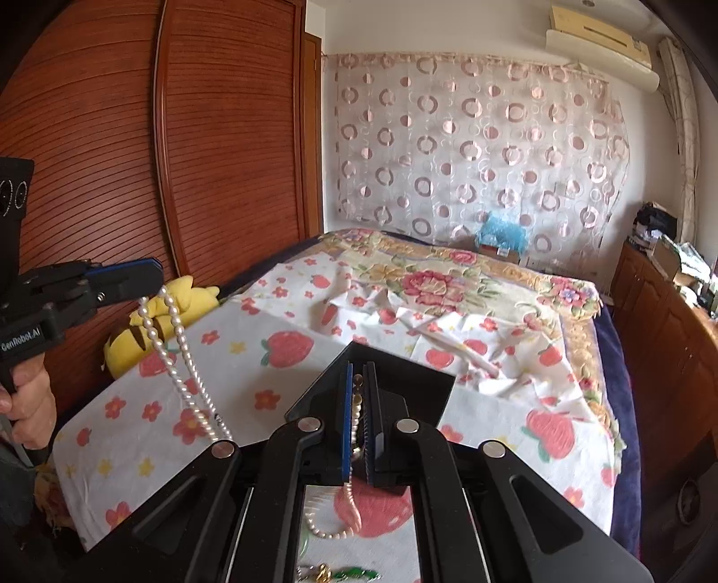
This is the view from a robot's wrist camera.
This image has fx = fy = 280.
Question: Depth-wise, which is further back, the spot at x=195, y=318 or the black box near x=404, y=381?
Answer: The spot at x=195, y=318 is deeper.

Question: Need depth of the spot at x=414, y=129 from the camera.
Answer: 168.8 centimetres, roughly.

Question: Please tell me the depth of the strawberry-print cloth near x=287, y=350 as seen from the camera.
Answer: About 39.3 centimetres from the camera.

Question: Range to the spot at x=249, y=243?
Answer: 111.0 centimetres or so.

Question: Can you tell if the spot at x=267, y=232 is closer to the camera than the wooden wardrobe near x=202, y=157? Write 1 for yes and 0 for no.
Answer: 0

